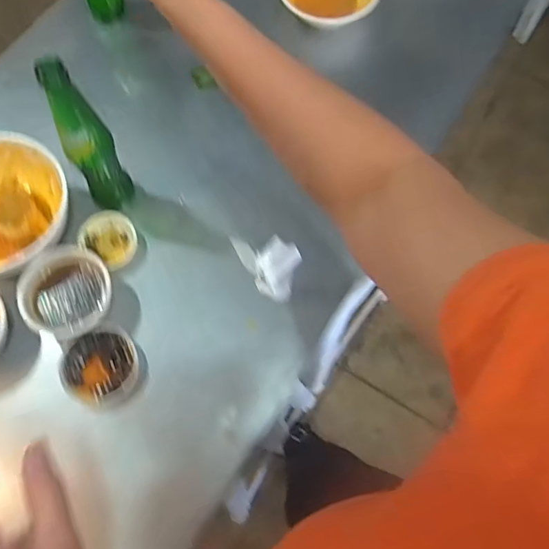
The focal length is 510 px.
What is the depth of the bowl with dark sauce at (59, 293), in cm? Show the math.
Endpoints: (63, 245), (63, 342)
Actual size ≈ 11.4 cm
Size in pixels = 342 − 245 = 97 px
Distance = focal length × actual size ÷ size in pixels = 510 × 11.4 ÷ 97 = 59.9 cm
